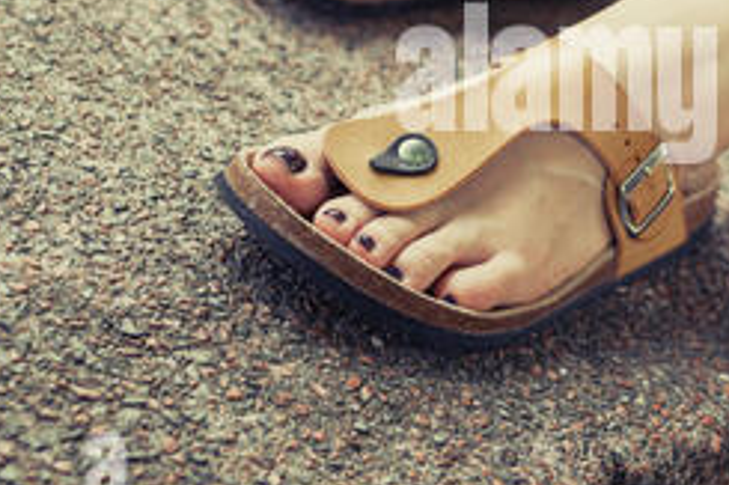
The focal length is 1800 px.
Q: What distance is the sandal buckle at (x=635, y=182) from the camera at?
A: The depth is 82.2 cm.
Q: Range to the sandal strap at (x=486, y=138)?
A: Somewhere near 79.3 cm.
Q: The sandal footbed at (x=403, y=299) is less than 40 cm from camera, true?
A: no
